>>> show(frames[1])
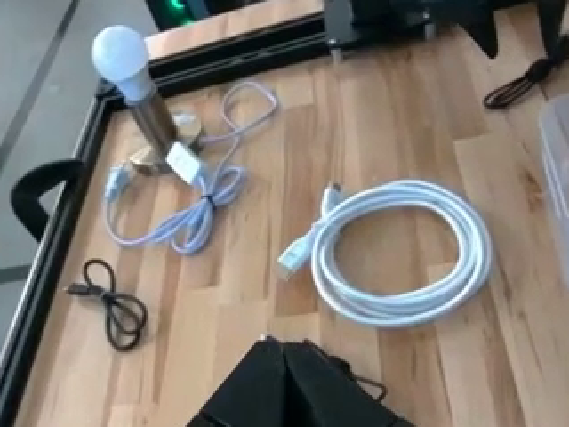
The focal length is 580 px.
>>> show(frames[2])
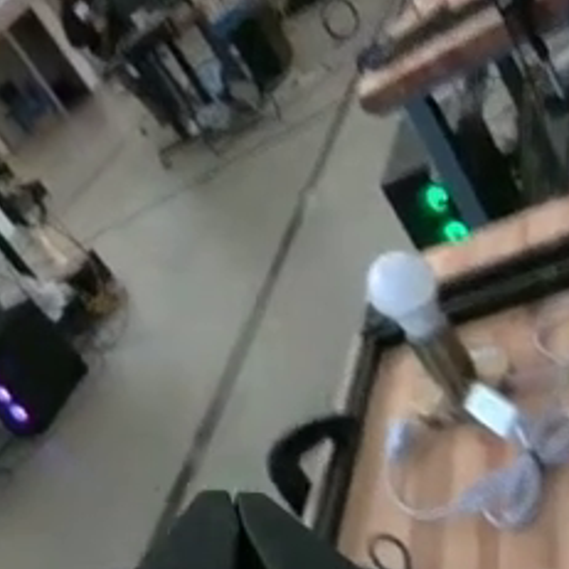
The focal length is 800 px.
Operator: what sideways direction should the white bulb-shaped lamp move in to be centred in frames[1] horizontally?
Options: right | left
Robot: right
